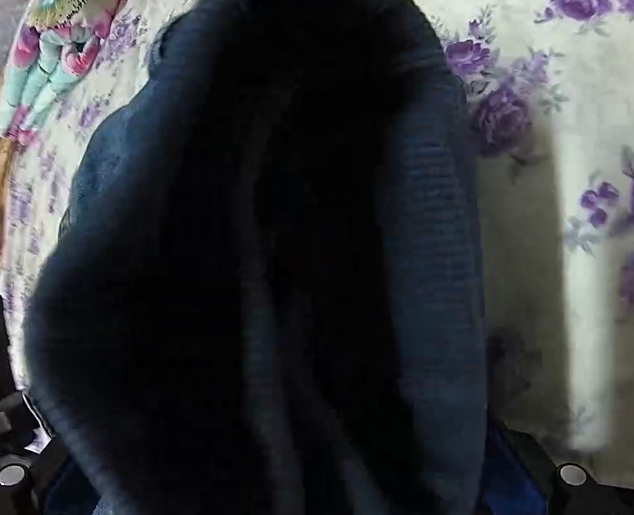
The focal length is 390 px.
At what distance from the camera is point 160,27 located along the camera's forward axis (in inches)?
11.21

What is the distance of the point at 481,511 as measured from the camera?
8.2cm

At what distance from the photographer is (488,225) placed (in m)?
0.10

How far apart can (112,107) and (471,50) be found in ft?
0.99

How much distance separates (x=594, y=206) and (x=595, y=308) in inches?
1.02

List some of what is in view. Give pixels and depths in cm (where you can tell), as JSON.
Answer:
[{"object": "pants", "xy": [267, 263]}, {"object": "floral quilt", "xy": [63, 22], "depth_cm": 30.5}]

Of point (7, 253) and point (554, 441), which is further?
point (7, 253)

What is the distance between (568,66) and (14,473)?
0.588ft

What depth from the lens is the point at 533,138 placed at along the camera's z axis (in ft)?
0.31

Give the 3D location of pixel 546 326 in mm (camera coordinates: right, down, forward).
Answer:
(57, 16, 84)

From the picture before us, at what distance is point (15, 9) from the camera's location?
0.58m

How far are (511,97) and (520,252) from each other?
0.155 ft

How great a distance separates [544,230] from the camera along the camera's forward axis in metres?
0.09

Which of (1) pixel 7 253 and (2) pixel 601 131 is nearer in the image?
(2) pixel 601 131

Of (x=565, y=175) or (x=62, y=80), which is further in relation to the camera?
(x=62, y=80)

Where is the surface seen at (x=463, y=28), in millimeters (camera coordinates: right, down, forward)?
(51, -79, 112)

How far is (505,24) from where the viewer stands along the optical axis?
10.2 centimetres

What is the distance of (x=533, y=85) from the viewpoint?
0.10 metres
